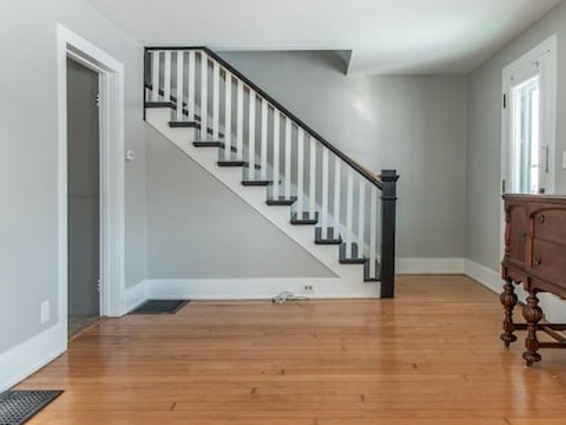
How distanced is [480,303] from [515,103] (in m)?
1.90

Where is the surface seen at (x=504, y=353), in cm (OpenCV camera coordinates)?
(143, 91, 308)

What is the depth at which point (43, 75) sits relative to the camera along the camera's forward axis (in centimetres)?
314

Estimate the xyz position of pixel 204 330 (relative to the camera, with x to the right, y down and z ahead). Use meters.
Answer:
(-0.60, 0.91, 3.81)

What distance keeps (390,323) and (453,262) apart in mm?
2638

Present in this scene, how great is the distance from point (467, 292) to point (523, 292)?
76 centimetres

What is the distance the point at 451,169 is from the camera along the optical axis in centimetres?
619

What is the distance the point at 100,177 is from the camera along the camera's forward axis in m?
4.27

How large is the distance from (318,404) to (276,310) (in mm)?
2011

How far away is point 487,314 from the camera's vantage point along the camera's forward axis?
13.3 feet

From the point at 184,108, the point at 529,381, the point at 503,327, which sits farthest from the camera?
the point at 184,108

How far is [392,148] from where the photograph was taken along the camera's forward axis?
6228 mm

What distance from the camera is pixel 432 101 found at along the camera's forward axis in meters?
6.17

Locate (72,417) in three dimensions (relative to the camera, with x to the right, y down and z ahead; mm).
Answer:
(-979, 958, 2339)

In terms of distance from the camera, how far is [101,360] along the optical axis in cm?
315

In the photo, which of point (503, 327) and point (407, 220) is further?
point (407, 220)

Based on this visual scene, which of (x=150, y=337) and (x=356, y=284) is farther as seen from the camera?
(x=356, y=284)

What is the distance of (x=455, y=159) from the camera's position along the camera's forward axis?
6178mm

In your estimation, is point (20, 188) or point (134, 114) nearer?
point (20, 188)

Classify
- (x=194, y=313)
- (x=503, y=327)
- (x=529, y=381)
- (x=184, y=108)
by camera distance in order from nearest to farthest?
(x=529, y=381), (x=503, y=327), (x=194, y=313), (x=184, y=108)

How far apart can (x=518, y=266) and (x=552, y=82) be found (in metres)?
1.67

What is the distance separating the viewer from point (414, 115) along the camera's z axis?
6.20 meters

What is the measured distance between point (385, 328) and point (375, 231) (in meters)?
1.39
